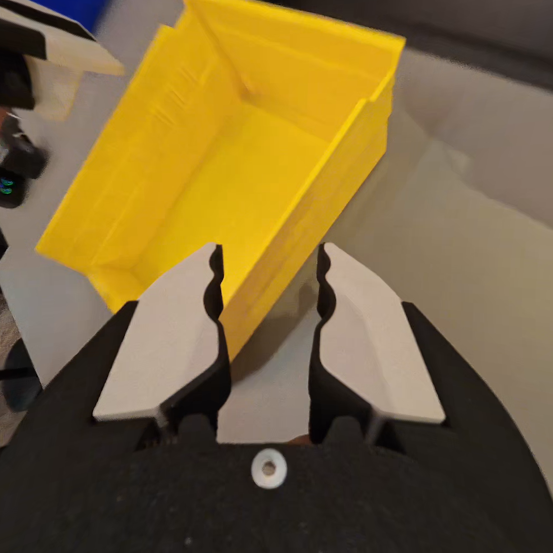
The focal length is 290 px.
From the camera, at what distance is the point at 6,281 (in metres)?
0.495

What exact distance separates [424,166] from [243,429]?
0.281 m

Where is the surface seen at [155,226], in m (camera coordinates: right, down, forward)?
(-0.149, -0.062, 0.352)

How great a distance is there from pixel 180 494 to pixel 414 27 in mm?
364

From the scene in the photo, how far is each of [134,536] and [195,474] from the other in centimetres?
1.1

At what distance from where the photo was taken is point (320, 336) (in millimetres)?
81

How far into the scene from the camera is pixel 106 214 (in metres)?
0.304

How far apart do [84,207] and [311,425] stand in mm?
296

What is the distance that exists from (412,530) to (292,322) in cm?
22.4

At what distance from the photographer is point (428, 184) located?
23.6cm

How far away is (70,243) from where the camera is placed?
29.6 centimetres

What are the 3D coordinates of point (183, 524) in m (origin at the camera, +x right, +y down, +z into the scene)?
(-0.014, 0.037, 0.044)

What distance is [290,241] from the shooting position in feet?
0.666

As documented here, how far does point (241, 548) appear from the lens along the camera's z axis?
4.2 centimetres

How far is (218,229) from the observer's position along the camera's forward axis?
317 millimetres

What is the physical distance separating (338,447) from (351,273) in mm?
63

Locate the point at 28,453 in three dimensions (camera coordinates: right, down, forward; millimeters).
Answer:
(-47, 33, 55)

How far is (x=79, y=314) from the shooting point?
15.61 inches
